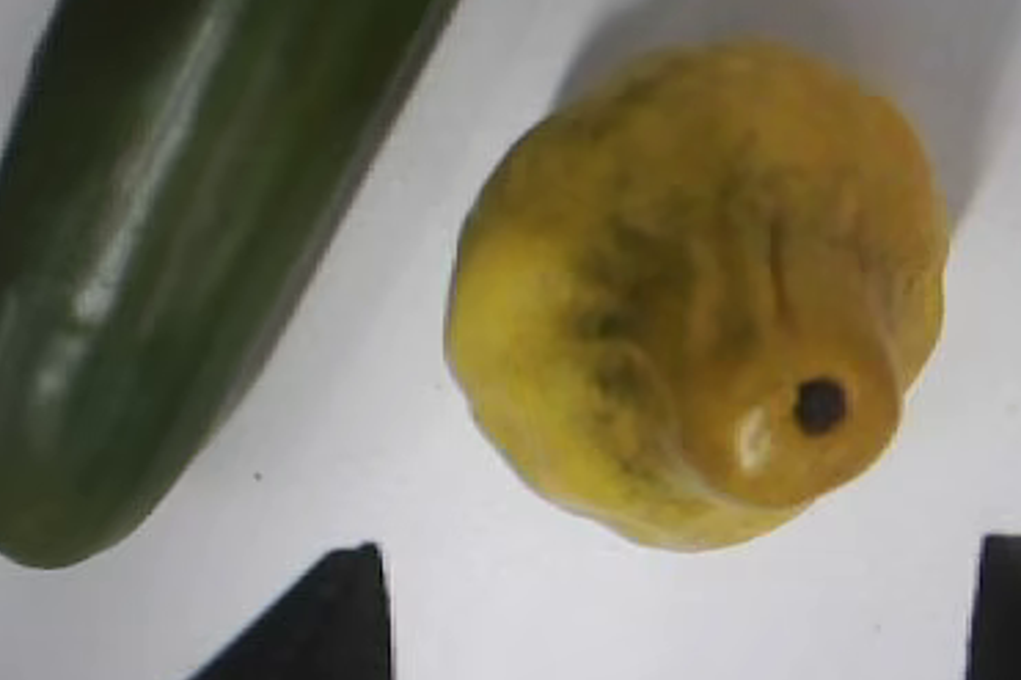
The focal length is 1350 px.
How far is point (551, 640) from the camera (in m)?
0.256
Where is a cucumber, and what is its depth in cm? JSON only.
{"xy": [216, 130], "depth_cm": 19.8}
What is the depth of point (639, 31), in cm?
22.3
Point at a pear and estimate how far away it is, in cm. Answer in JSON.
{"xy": [697, 295], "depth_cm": 15.8}
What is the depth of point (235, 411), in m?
0.254
